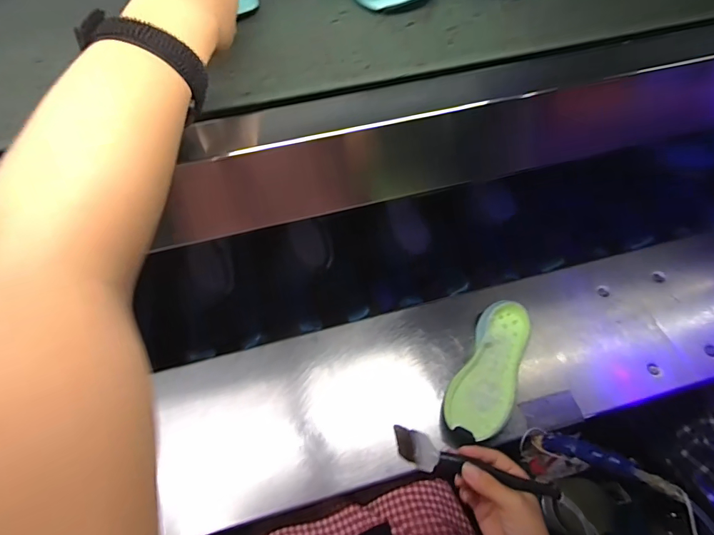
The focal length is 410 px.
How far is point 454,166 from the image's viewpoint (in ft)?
2.636

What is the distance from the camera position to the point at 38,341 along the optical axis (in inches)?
5.92

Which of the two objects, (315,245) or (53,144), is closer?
(53,144)

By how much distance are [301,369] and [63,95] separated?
0.520 m

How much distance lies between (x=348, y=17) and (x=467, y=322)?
480 mm

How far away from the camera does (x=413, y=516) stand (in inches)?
22.75

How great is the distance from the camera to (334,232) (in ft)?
2.622

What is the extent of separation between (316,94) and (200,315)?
508 millimetres

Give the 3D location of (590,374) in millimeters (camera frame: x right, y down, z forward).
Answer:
(368, 168, 648)

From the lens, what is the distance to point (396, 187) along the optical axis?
776mm

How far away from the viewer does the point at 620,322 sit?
68.4cm

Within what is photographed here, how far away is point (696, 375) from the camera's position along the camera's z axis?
651 millimetres

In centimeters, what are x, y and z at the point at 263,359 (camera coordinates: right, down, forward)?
(-15.0, 14.9, 66.4)

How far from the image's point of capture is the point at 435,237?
793 millimetres

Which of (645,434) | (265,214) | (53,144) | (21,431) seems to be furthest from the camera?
(645,434)

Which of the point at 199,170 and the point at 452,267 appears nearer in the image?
the point at 199,170

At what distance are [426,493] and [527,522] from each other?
9.79 inches

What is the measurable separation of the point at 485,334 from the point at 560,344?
0.133 m

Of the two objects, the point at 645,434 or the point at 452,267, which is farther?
the point at 645,434

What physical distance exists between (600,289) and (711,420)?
0.310 m

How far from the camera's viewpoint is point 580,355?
2.169 ft

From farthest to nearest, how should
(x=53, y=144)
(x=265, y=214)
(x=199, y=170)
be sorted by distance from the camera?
(x=265, y=214) > (x=199, y=170) > (x=53, y=144)

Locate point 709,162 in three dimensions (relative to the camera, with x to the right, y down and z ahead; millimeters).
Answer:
(686, -205, 802)
